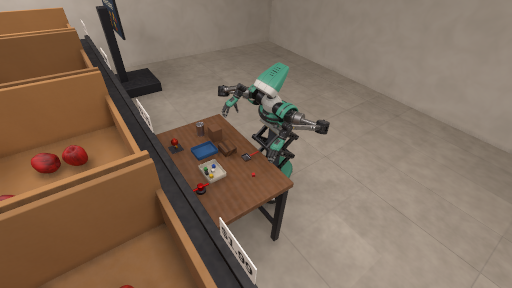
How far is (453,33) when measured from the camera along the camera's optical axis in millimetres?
3566

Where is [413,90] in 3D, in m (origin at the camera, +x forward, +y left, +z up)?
(4.267, -2.714, 0.922)

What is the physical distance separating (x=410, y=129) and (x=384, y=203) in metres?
1.745

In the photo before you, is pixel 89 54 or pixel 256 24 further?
pixel 256 24

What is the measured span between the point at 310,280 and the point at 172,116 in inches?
114.26

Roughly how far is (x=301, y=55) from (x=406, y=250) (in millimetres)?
4898

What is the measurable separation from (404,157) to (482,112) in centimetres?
147.8

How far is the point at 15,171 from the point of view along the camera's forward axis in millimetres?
1423

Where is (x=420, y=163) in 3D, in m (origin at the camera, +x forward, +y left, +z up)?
(3.262, -2.167, -0.257)

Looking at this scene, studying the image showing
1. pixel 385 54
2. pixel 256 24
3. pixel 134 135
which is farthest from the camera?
pixel 256 24

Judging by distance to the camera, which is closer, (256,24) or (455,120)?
(455,120)

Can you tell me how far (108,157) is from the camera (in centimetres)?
154.8

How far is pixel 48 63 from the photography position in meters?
2.157

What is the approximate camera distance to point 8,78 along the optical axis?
80.93 inches

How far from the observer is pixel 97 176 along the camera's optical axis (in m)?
0.937

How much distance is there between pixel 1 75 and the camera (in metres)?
2.020

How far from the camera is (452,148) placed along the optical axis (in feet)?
11.628

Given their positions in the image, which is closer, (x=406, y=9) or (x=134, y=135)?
(x=134, y=135)

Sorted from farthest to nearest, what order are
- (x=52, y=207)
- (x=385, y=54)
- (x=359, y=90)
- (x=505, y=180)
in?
(x=359, y=90) → (x=385, y=54) → (x=505, y=180) → (x=52, y=207)

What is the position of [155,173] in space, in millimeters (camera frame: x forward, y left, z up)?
(1020, 414, -121)

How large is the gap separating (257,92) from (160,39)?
397.1 centimetres

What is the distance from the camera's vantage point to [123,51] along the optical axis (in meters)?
4.853

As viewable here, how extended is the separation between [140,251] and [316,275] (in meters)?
1.566
